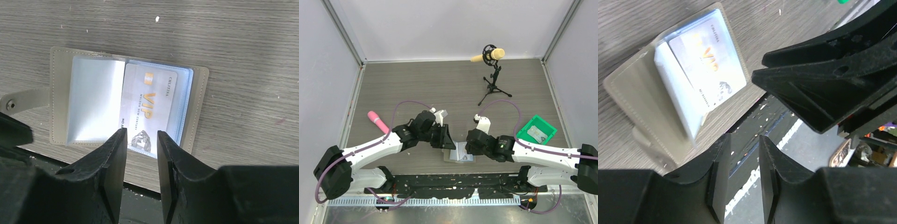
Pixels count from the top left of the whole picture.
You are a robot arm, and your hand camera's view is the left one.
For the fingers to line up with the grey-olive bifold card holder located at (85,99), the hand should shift 6 cm left.
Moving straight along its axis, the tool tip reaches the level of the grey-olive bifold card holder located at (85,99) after 6 cm.
